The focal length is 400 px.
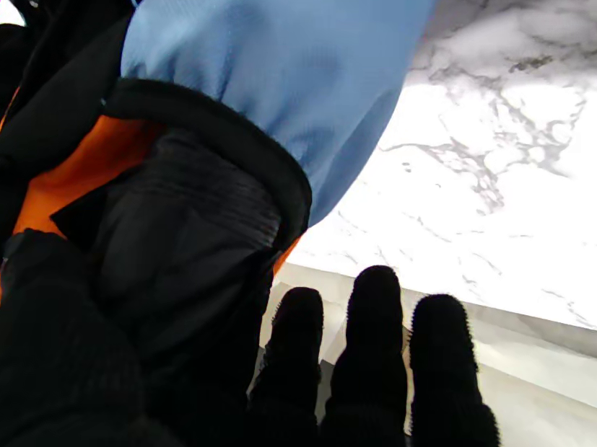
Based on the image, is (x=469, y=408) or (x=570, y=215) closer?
(x=469, y=408)

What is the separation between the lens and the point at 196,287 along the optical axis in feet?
0.301

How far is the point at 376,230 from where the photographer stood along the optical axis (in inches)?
14.37

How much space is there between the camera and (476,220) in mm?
280

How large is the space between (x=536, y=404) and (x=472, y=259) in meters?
0.320

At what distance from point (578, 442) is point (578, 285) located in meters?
0.309

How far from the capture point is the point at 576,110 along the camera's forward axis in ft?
0.582

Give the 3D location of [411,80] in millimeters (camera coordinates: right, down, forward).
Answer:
(53, -68, 201)

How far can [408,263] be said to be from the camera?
0.398 metres

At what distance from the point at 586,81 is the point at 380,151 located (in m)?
0.113

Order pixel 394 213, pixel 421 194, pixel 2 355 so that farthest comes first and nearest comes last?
pixel 394 213 > pixel 421 194 > pixel 2 355

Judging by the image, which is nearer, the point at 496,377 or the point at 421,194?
the point at 421,194

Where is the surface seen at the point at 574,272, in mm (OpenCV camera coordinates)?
(184, 34, 281)

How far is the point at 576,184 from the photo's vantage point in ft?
0.698

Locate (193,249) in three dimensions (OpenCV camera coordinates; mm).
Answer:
(-25, 6, 92)

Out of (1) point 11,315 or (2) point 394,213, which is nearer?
(1) point 11,315

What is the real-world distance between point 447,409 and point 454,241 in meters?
0.233

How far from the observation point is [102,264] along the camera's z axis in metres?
0.085

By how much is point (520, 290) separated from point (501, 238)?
0.084 metres

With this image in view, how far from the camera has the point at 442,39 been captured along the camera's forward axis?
0.576 feet

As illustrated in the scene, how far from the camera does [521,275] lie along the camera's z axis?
0.318 metres

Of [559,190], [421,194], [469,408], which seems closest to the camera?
[469,408]

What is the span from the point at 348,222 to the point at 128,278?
0.305m
